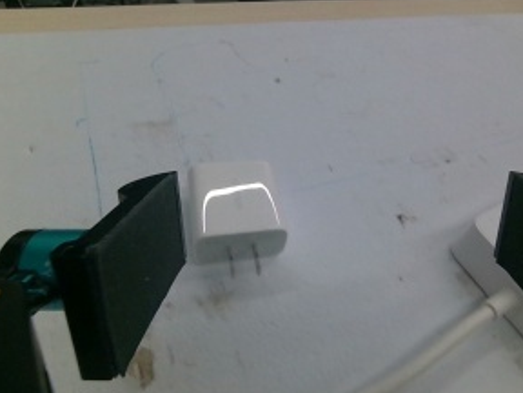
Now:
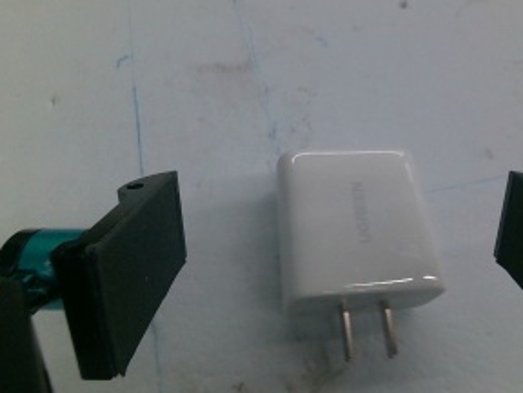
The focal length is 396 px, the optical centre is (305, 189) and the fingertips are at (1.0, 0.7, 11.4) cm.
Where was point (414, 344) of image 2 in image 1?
[278, 274]
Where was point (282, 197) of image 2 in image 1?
[190, 188]
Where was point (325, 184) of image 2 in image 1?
[216, 179]
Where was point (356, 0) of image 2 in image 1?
[245, 79]
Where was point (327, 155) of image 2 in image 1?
[217, 164]
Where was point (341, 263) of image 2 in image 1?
[225, 219]
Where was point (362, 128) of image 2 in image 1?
[247, 155]
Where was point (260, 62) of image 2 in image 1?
[178, 120]
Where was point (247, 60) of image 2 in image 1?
[169, 119]
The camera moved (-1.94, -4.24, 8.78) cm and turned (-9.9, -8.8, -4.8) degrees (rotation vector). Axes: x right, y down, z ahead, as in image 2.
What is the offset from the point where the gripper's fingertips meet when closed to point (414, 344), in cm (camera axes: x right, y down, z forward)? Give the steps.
In image 1: (278, 274)
Lens distortion: small
With the camera's turn undone = (278, 274) rotated by (9.9, 8.8, 4.8) degrees = (335, 204)
Parallax in y = 204 - 344 = -140 px
Pixels from centre = 204 - 189 = 15 px
Depth = (focal length * move down - pixels from centre * move ahead) / parallax = (396 * (-4.24) - 15 * 8.78) / (-140) = (-1679.04 - 131.7) / (-140) = -1810.74 / (-140) = 12.9 cm
Right of the camera = (x - centre x) * depth / focal length = (414 - 305) * 12.9 / 396 = 3.6 cm
Down from the camera = (y - centre y) * depth / focal length = (344 - 189) * 12.9 / 396 = 5.0 cm
Offset = (right, down, depth) - fingertips = (3.6, 5.0, 12.9) - (1.0, 0.7, 11.4) = (2.6, 4.3, 1.5) cm
Between the fingers? no
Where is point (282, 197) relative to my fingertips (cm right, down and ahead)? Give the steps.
In image 1: (190, 188)
Lens distortion: small
With the camera's turn undone = (190, 188) rotated by (9.9, 8.8, 4.8) degrees = (256, 113)
Parallax in y = 113 - 197 = -84 px
Pixels from centre = 113 - 189 = -76 px
Depth = (focal length * move down - pixels from centre * move ahead) / parallax = (396 * (-4.24) - (-76) * 8.78) / (-84) = (-1679.04 - (-667.28)) / (-84) = -1011.76 / (-84) = 12.0 cm
Right of the camera = (x - centre x) * depth / focal length = (282 - 305) * 12.0 / 396 = -0.7 cm
Down from the camera = (y - centre y) * depth / focal length = (197 - 189) * 12.0 / 396 = 0.2 cm
Offset = (right, down, depth) - fingertips = (-0.7, 0.2, 12.0) - (1.0, 0.7, 11.4) = (-1.7, -0.5, 0.6) cm
Between the fingers? maybe
